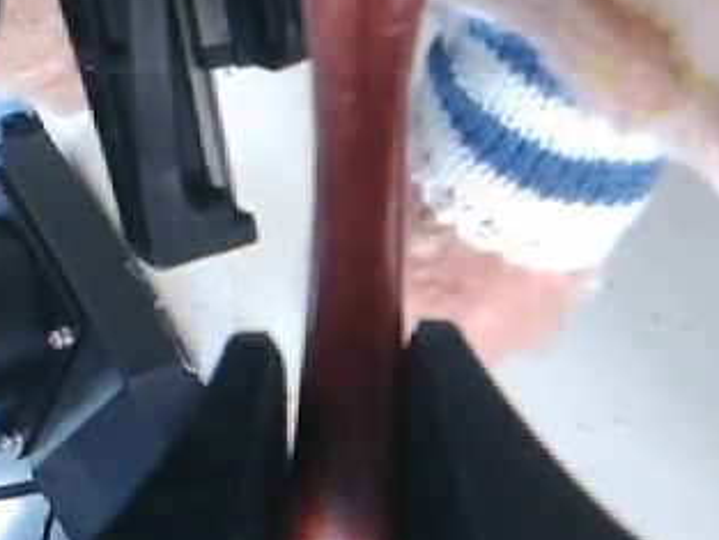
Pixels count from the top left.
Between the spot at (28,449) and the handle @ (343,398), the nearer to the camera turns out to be the handle @ (343,398).
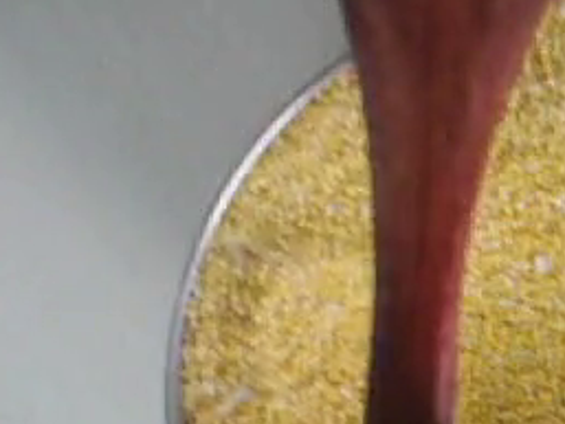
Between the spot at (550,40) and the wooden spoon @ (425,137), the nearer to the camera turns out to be the wooden spoon @ (425,137).
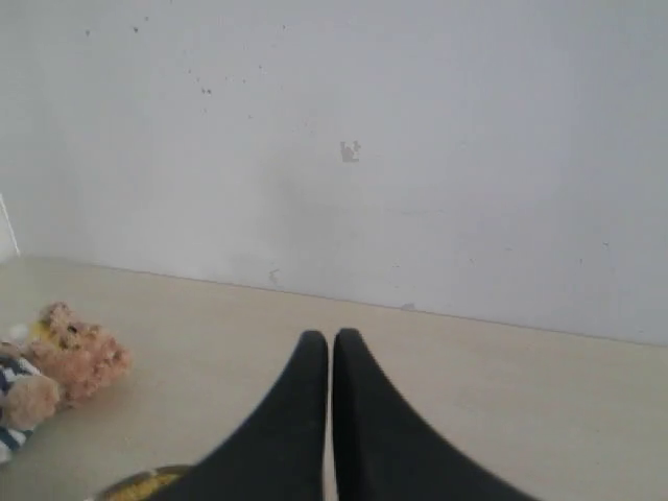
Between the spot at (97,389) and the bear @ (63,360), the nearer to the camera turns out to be the bear @ (63,360).
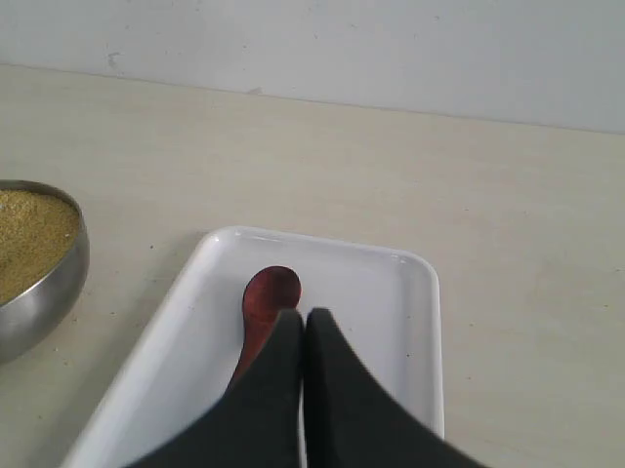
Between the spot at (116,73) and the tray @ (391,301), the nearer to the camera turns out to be the tray @ (391,301).
